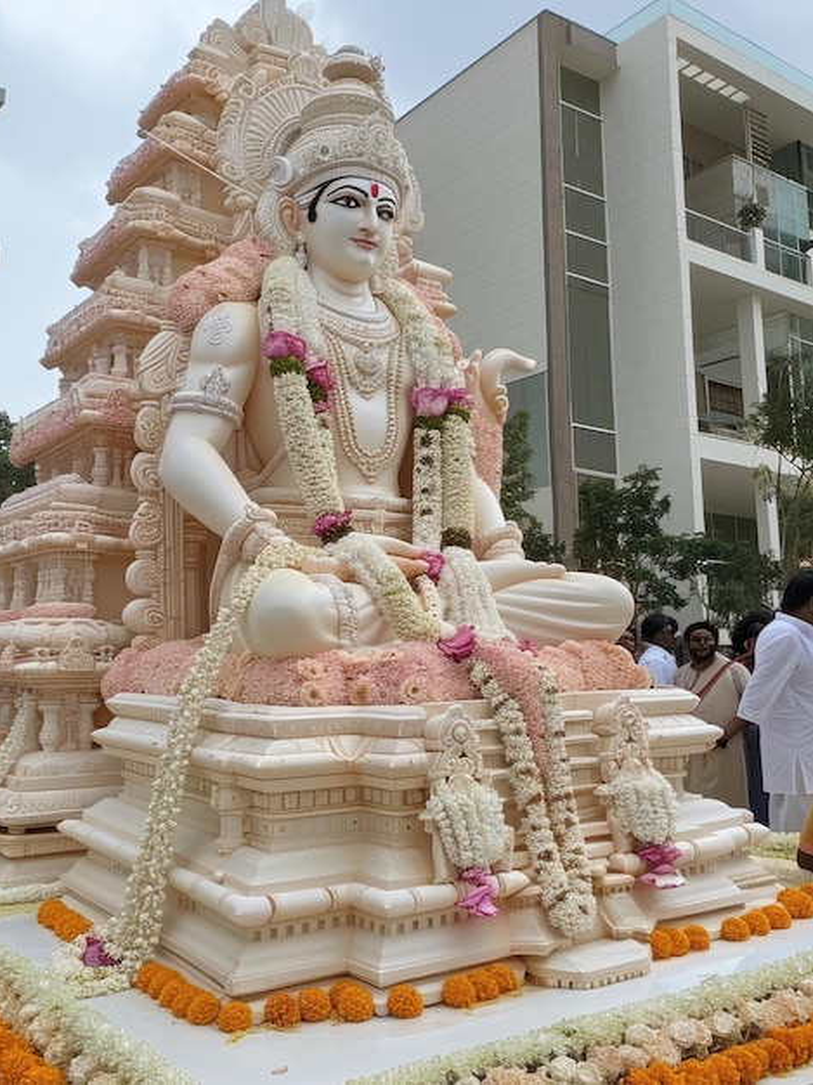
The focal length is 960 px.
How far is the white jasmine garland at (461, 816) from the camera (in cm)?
322.7
